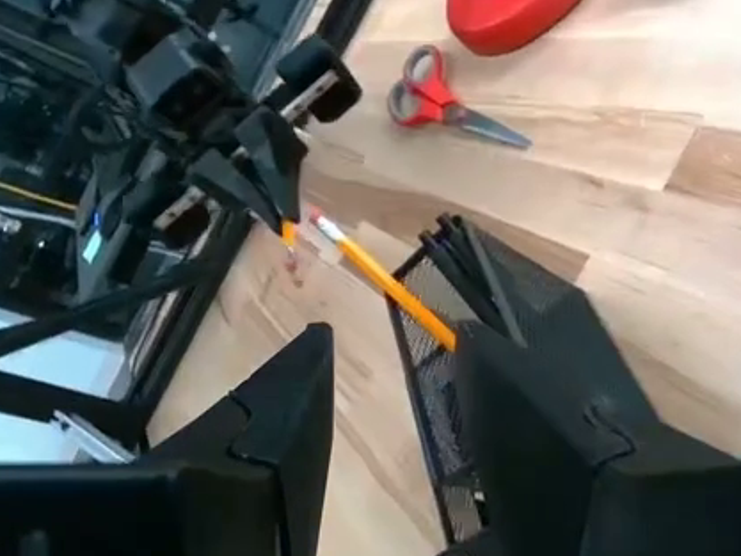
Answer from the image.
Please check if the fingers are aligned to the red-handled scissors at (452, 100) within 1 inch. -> No.
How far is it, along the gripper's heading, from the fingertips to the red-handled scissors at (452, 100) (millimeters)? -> About 384 millimeters.
